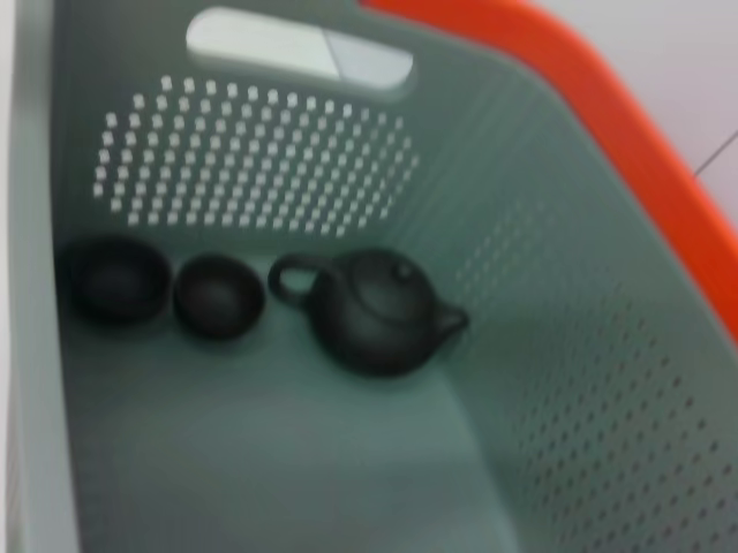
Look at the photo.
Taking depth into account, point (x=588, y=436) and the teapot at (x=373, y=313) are 4.9 inches apart.
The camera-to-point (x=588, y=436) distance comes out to 13.5 inches.
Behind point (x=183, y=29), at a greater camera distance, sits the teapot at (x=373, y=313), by 3.6 inches.
